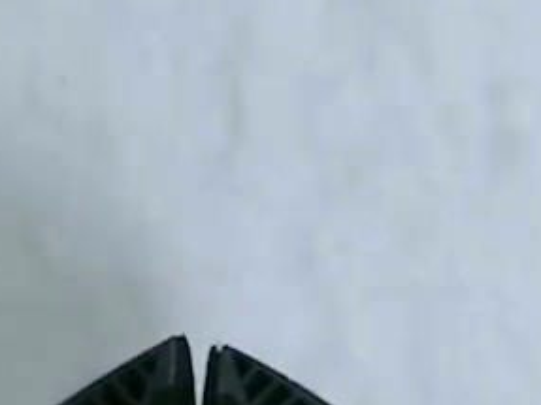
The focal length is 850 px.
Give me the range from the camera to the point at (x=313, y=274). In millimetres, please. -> 140 millimetres
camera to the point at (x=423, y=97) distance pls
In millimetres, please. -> 139 millimetres
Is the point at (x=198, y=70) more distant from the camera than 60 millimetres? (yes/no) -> Yes
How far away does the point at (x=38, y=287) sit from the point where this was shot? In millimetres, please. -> 136 millimetres
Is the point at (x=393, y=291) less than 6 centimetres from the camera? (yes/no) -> No
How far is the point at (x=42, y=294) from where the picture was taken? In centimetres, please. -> 13.7 centimetres
